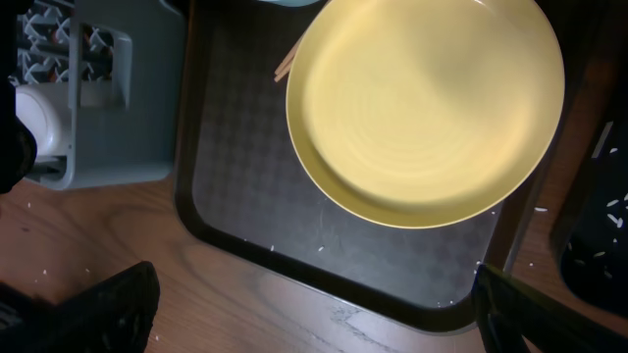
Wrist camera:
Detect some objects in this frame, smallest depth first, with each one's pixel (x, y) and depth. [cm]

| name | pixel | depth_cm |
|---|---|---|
| yellow plate | [412, 114] | 24.1 |
| wooden chopsticks | [285, 67] | 27.3 |
| black serving tray | [242, 189] | 30.4 |

